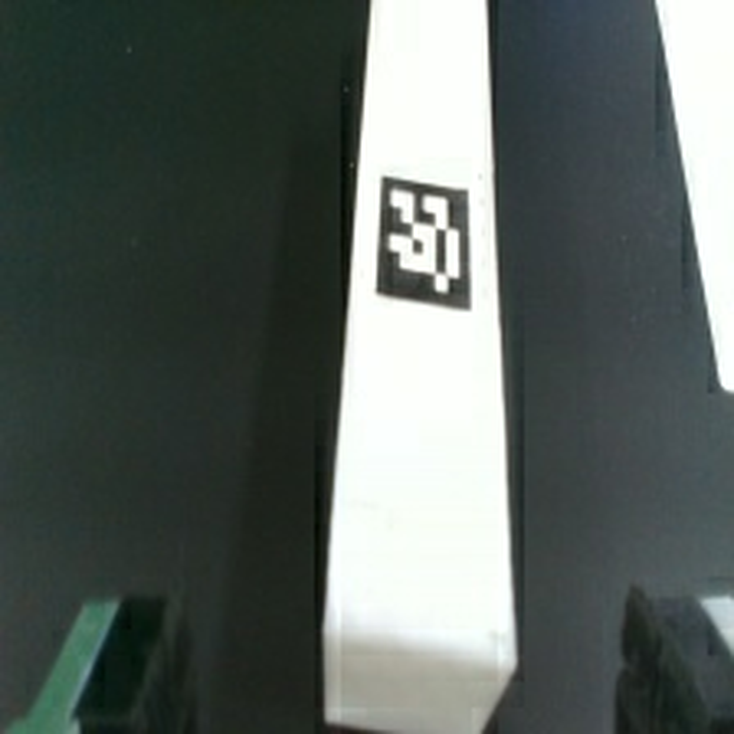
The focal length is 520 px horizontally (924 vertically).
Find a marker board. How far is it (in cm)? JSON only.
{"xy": [417, 624], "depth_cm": 8.1}
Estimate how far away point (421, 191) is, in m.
0.113
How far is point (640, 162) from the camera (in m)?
0.167
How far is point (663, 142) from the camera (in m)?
0.171
